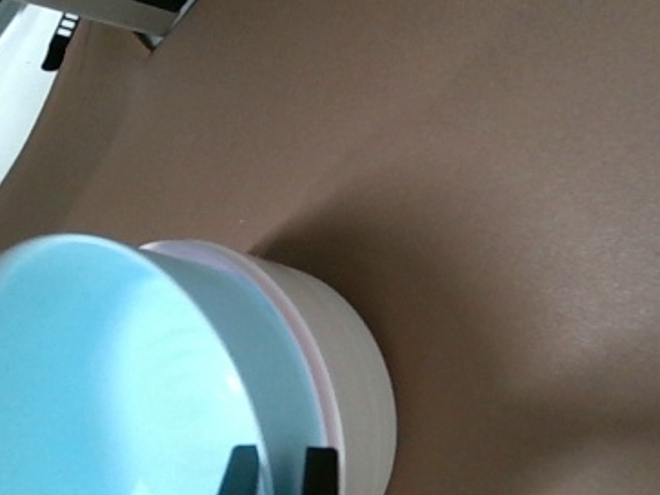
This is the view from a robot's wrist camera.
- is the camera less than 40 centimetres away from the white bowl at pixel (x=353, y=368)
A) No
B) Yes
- B) Yes
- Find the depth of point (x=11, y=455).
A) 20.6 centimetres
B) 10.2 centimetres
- A) 20.6 centimetres
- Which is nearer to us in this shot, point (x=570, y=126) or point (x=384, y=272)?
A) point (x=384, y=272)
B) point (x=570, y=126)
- B) point (x=570, y=126)
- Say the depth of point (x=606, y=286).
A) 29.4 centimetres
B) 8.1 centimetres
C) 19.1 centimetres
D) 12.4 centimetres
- C) 19.1 centimetres
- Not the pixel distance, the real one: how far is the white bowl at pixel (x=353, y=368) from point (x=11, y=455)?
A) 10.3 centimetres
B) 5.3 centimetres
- A) 10.3 centimetres
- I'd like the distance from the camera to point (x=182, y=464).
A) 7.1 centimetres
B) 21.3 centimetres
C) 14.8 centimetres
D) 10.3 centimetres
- B) 21.3 centimetres
